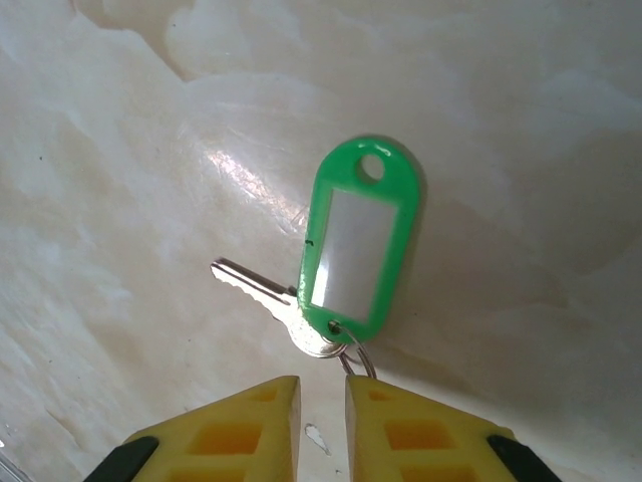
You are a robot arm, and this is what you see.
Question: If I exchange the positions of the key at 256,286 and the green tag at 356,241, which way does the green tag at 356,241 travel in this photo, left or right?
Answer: Left

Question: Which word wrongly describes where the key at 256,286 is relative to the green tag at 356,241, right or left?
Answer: Right

